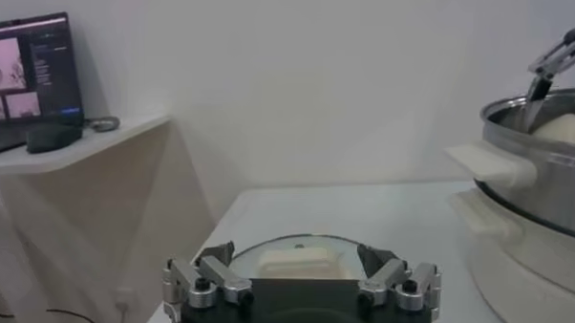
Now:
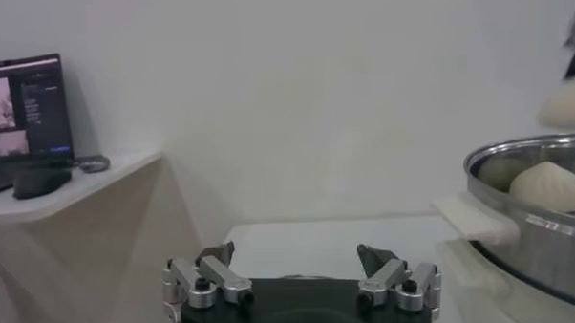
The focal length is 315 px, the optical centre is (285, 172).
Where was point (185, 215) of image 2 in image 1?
[194, 179]
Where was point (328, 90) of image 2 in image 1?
[340, 50]
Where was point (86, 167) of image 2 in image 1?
[96, 126]
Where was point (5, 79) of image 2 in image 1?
[14, 40]
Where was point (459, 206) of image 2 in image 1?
[474, 152]
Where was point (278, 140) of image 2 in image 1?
[288, 103]
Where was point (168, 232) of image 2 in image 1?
[178, 196]
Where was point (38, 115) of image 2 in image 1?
[48, 76]
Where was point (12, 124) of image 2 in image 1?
[23, 86]
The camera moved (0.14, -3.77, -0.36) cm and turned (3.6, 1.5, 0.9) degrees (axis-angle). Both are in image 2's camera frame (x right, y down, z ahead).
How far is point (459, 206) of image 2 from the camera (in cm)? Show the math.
Same point in image 1: (474, 152)
Lens distortion: small
Corrected for the turn = (474, 152) rotated by (-3.6, -1.5, -0.9) degrees = (462, 169)
Shift in y = 169 - 206 = -37 px
Pixels from centre = 169 - 172 = -3 px
Depth = (focal length * move down - pixels from centre * move ahead) / shift = (315 * (-3.77) - (-3) * (-0.36)) / (-37) = (-1187.55 - 1.08) / (-37) = -1188.63 / (-37) = 32.1 cm
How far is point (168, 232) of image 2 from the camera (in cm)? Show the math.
Same point in image 1: (178, 196)
Lens distortion: small
Corrected for the turn = (178, 196) rotated by (-3.6, -1.5, -0.9) degrees = (168, 218)
Shift in y = 218 - 232 = -14 px
Pixels from centre = 218 - 172 = 46 px
Depth = (focal length * move down - pixels from centre * move ahead) / shift = (315 * (-3.77) - 46 * (-0.36)) / (-14) = (-1187.55 - (-16.56)) / (-14) = -1170.99 / (-14) = 83.6 cm
